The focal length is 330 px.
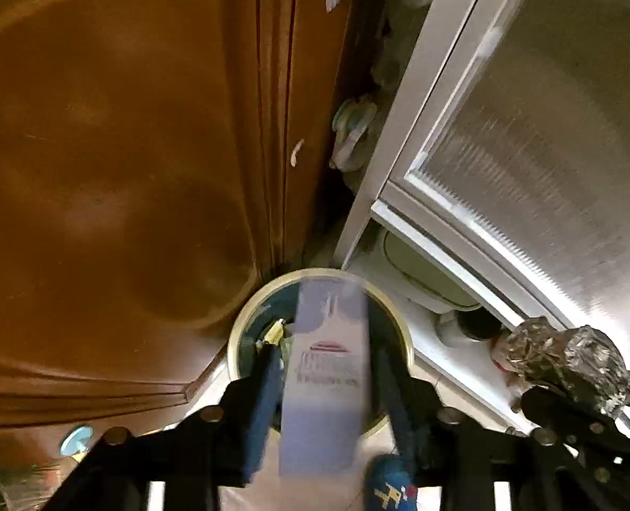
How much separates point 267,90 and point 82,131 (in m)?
0.108

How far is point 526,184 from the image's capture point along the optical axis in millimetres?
190

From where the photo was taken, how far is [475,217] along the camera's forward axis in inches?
9.59

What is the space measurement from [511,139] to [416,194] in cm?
10.0

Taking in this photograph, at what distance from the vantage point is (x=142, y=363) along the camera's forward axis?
0.805 ft

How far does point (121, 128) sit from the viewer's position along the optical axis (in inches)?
3.98

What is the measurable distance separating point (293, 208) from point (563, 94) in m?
0.271

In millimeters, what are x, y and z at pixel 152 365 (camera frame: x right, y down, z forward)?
(-155, 102, 268)

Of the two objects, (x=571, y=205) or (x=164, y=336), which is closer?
(x=571, y=205)

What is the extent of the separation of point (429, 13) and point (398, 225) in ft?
0.634

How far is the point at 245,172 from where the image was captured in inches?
8.38

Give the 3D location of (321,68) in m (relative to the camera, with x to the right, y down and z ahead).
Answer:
(0.004, -0.126, 0.193)

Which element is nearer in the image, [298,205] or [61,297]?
[61,297]

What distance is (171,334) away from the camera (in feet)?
0.895

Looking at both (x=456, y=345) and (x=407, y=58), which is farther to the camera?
(x=456, y=345)

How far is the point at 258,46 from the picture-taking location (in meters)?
0.131

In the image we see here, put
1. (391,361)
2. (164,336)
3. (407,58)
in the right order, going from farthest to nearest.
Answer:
(164,336), (407,58), (391,361)

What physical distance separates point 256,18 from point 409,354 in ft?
1.313

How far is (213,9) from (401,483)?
0.680m

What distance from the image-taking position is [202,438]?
6.4cm

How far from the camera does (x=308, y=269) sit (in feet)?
1.430

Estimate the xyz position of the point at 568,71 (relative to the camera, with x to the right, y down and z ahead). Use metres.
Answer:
(0.132, -0.101, 0.112)

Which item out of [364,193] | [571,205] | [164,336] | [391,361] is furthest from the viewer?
[364,193]
